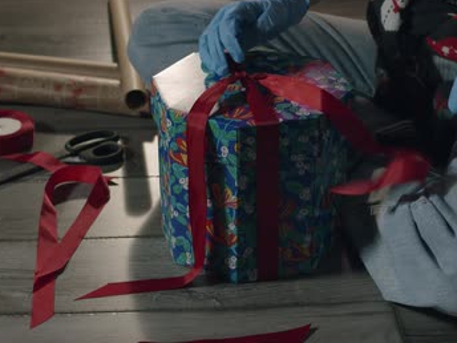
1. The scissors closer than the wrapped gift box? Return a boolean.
False
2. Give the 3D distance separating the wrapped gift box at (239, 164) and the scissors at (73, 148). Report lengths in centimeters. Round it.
41 cm.
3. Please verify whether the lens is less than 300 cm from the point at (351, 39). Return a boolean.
True
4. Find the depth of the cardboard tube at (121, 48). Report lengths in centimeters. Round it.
215 cm.
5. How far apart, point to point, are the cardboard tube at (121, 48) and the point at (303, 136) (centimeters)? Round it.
66 cm.
